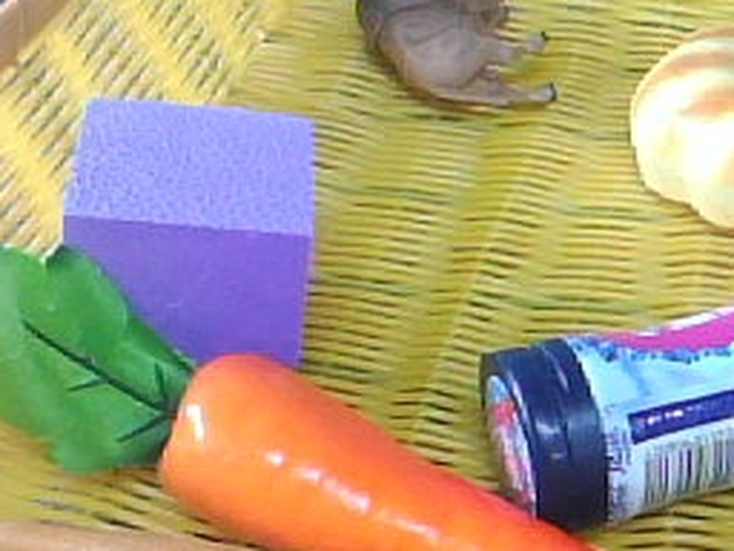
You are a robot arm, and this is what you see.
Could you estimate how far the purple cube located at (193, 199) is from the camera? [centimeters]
35.4 centimeters.
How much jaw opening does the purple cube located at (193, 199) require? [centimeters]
5.9 centimeters wide.
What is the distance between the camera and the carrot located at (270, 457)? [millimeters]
I'd estimate 324 millimeters.
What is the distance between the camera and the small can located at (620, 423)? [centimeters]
It's 33.0 centimeters away.
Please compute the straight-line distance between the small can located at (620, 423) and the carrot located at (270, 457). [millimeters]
I'd say 81 millimeters.
